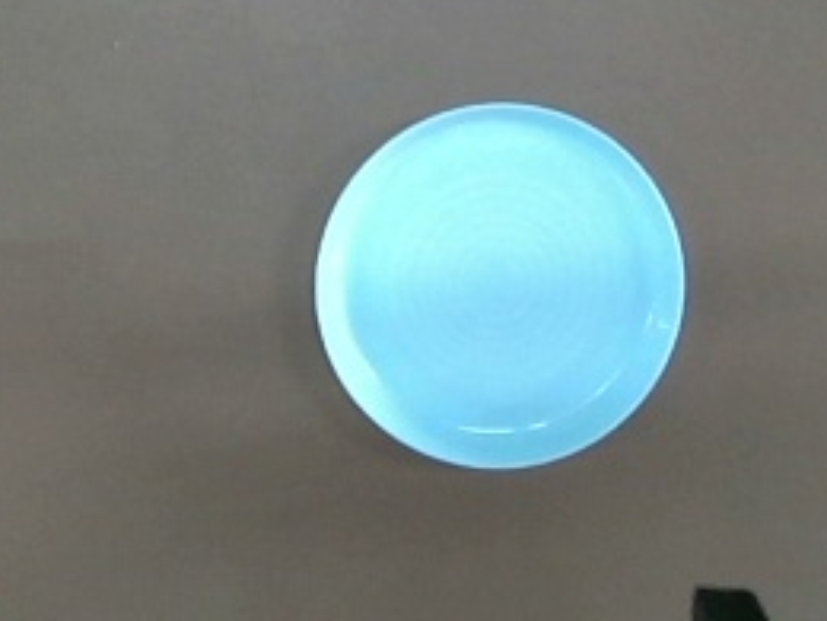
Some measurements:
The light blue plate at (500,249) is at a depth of 0.622 m.
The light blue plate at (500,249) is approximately 0.183 m in width.
